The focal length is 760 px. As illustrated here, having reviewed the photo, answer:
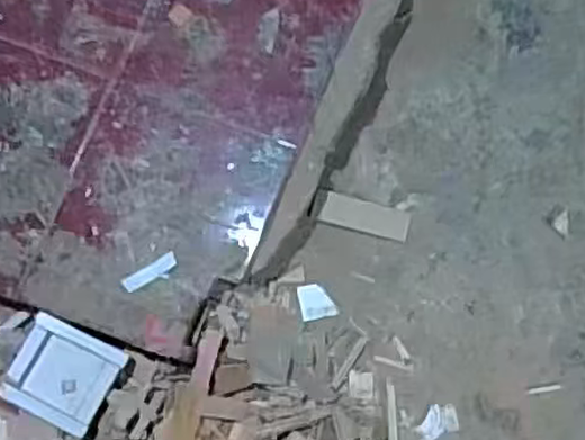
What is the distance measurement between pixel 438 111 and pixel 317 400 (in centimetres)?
51.6

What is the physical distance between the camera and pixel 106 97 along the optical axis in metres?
1.19

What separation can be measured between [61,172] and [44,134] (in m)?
0.07

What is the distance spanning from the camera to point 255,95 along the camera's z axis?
3.859 feet

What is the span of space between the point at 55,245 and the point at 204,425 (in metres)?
0.34

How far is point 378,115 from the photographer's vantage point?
128.1cm

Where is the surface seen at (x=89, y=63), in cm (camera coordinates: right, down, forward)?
(-30.2, -23.3, 119.9)

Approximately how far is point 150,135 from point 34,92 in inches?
7.38

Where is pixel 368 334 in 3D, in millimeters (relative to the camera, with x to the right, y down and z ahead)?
(122, 184, 1208)

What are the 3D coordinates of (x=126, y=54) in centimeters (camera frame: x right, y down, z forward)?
(-24.7, -24.7, 119.7)

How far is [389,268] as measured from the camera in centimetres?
123.5

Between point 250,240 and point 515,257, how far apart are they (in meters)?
0.43

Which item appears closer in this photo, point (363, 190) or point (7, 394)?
point (7, 394)

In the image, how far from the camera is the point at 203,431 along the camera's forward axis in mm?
1156

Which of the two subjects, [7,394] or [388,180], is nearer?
[7,394]

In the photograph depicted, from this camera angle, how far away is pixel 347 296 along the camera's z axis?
1225mm

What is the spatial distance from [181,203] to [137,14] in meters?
0.30

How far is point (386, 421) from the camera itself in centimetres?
116.9

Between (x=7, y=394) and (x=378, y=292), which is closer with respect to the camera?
(x=7, y=394)

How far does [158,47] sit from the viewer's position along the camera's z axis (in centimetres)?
119.8

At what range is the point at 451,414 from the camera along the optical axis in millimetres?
1179
